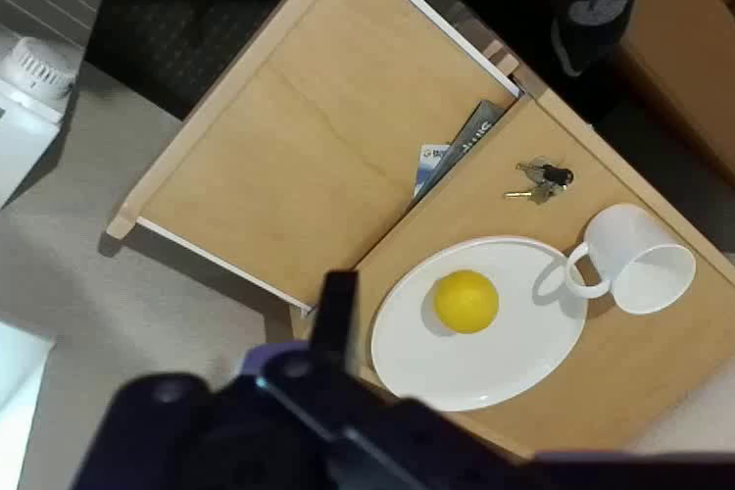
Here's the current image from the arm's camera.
Give the 3D distance separating the plate at (514, 352) and the lemon at (465, 300). (in centimeters)
approx. 14 cm
What's the camera's distance to the lemon at (465, 300) in centimeters?
approx. 78 cm
Would you mind estimating how wide the lemon at (465, 300) is in centimeters?
approx. 7 cm
